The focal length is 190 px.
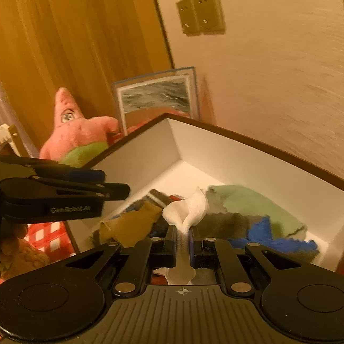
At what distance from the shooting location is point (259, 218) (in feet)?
0.686

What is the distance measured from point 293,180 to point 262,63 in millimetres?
165

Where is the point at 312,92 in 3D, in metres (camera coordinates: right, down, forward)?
(0.156, -0.093, 0.168)

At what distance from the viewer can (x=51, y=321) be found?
3.4cm

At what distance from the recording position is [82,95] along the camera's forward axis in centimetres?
50.8

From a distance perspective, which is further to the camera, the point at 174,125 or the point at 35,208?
the point at 174,125

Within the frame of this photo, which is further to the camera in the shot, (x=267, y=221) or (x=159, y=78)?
(x=159, y=78)

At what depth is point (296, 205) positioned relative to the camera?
0.224 m

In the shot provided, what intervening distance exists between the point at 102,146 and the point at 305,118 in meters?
0.437

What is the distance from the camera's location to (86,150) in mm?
445

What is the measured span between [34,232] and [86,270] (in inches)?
18.05

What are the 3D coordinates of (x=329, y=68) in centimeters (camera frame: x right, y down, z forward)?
(15.4, -10.7, 13.0)

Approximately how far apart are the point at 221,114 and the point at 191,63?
6.24 inches

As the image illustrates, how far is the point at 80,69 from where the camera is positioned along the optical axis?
0.463 m

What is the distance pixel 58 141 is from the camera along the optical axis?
42.5 cm

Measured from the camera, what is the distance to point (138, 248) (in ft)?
0.274
